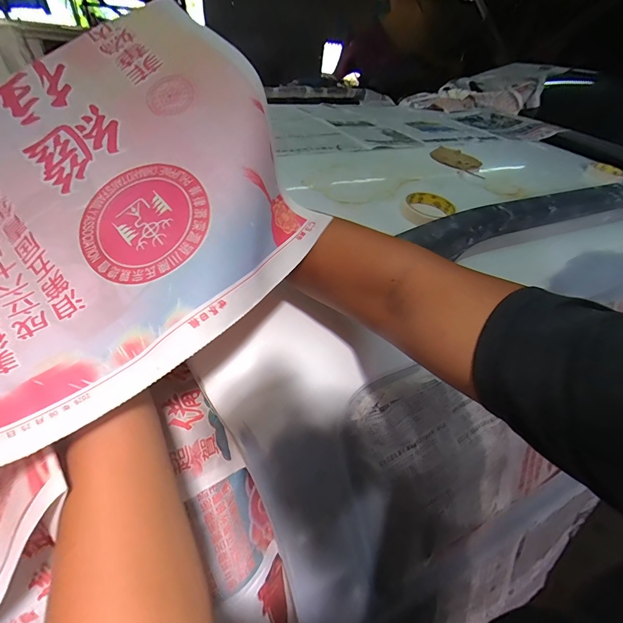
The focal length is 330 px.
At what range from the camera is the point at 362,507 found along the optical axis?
43.6cm

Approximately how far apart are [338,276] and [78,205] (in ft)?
0.689

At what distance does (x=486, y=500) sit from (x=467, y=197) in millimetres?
599

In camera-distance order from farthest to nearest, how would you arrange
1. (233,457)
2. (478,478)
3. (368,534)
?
(478,478)
(368,534)
(233,457)

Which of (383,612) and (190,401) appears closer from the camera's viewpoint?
(190,401)

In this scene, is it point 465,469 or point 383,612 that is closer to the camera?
point 465,469

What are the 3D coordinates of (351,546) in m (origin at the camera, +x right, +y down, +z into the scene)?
(0.054, 0.319, 0.451)

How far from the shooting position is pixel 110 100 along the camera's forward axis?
0.898 feet

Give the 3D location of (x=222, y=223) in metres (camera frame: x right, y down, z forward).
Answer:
(-0.064, -0.063, 0.238)

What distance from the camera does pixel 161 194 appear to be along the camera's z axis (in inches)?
9.67

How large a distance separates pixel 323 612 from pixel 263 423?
0.326 metres

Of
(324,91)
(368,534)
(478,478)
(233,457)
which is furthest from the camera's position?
(324,91)

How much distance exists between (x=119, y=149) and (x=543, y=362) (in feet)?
1.109

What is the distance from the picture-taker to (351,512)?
431mm

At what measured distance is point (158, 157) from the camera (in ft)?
0.839

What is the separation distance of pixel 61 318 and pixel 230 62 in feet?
0.798

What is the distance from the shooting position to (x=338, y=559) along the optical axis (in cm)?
44.3

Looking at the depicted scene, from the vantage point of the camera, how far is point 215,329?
0.732 ft

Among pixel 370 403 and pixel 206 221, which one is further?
pixel 370 403

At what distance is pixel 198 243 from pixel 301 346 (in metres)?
0.174

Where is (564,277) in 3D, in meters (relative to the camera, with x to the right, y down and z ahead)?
(0.418, -0.056, 0.549)

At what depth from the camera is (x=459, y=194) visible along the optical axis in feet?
2.417

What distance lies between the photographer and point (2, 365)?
20.0 cm
